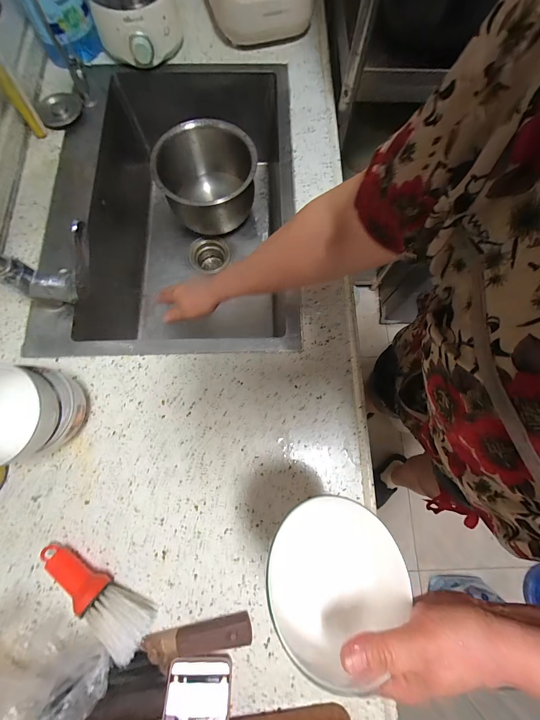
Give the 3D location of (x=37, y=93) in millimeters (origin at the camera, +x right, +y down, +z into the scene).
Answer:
(-472, -540, 592)

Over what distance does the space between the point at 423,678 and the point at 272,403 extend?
11.99 inches

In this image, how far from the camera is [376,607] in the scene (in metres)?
0.233

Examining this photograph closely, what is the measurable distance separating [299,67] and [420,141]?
656 mm

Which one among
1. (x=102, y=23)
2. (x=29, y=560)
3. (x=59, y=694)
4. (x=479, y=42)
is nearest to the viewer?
(x=479, y=42)

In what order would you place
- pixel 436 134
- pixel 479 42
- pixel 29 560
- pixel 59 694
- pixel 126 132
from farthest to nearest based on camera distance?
pixel 126 132, pixel 29 560, pixel 59 694, pixel 436 134, pixel 479 42

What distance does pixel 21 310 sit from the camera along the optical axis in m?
0.477

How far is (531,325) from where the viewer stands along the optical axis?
0.155 m

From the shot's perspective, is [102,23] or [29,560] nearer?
[29,560]

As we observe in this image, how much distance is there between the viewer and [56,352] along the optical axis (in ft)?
1.492

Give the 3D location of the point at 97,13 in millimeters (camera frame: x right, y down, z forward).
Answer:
(-299, -600, 506)

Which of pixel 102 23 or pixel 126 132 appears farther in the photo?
pixel 126 132

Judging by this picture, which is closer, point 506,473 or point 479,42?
point 479,42

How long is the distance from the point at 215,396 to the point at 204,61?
694 millimetres

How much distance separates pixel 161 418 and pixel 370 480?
315 mm

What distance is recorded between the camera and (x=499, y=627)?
0.199 meters

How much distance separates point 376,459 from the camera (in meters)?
1.144

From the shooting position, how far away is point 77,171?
551 mm

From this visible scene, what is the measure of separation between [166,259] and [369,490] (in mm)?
661

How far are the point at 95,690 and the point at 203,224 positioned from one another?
738 mm

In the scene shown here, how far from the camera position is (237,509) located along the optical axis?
0.404 metres

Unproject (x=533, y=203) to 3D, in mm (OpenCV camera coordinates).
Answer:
(128, -76, 142)

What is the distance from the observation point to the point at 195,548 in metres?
0.393
